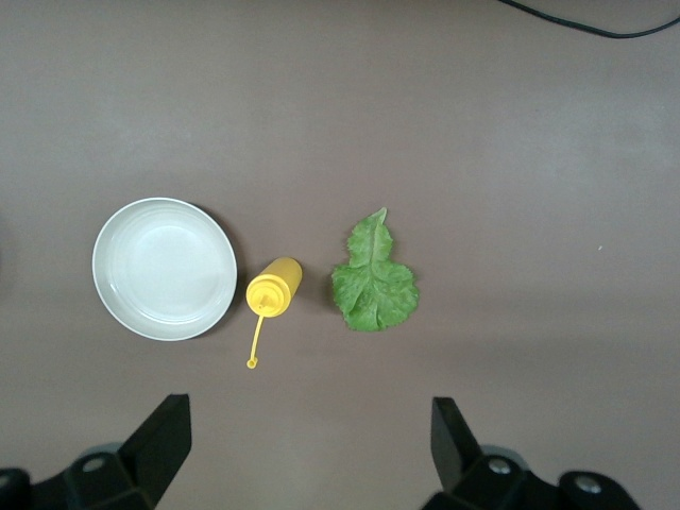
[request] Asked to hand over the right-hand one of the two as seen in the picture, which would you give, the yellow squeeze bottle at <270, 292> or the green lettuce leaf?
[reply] the green lettuce leaf
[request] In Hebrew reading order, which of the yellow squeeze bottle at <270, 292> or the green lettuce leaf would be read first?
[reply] the green lettuce leaf
